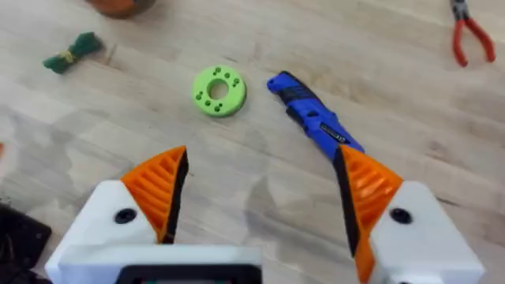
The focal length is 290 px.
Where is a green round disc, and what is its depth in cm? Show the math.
Position in the image: (223, 106)
Edge pixels: (193, 91), (245, 91)
Size in the image = 245 - 193 = 52 px
Real size ≈ 8.7 cm
Depth = focal length · real size / size in the image = 290 · 8.7 / 52 = 48.5 cm
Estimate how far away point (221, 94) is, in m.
0.50
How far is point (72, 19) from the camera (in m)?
0.56
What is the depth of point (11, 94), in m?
0.54
